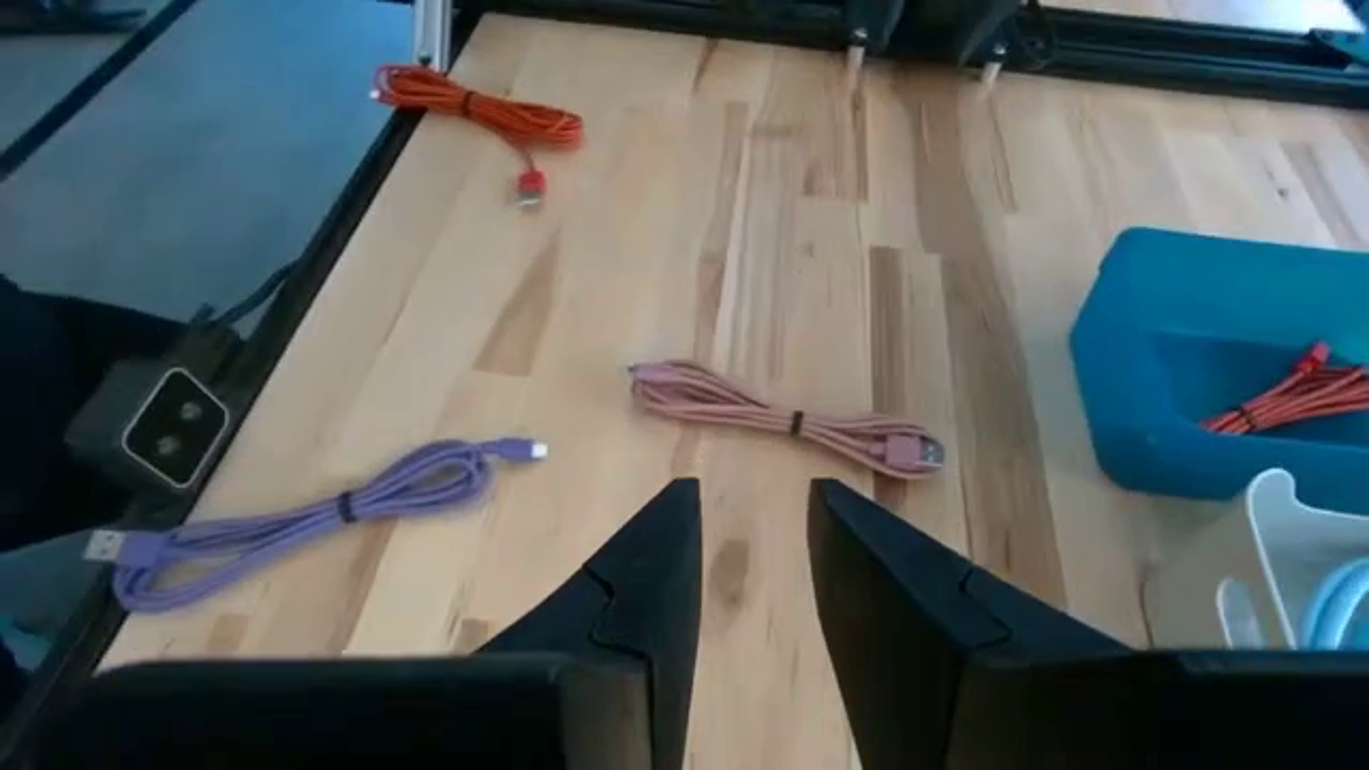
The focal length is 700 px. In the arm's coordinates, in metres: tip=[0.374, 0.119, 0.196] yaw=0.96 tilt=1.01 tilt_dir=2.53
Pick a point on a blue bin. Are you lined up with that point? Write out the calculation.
Blue bin: pixel (1209, 309)
Going straight down, the gripper lands at: (725, 748)
Error right in the image ~ 0.271 m
Error up in the image ~ 0.216 m
Image right, in the arm's axes = (cos(yaw), sin(yaw)) = (cos(0.96), sin(0.96)) = (0.574, 0.819)
Image up, in the arm's axes = (-sin(yaw), cos(yaw)) = (-0.819, 0.574)
Move = error right * image right + error up * image up = 0.271 * (0.574, 0.819) + 0.216 * (-0.819, 0.574) = (-0.021, 0.346) m
Goal = tip + move = (0.374, 0.119) + (-0.021, 0.346) = (0.353, 0.465) m
Distance to move = sqrt((-0.021)**2 + 0.346**2) = 0.347 m
Lined up (within 0.02 m)? 0.347 >= 0.02, so no
